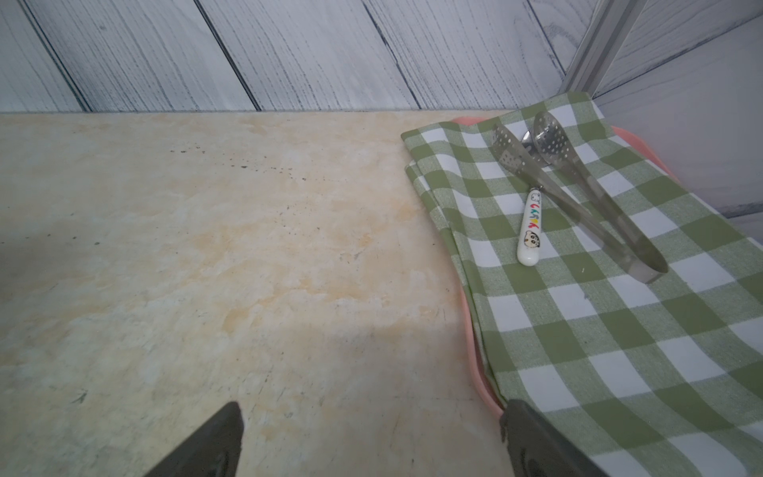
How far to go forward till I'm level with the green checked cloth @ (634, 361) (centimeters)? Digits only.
5.4

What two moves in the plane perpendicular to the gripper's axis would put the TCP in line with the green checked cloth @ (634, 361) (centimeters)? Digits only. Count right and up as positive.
15.2, -3.6

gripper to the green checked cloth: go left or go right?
right

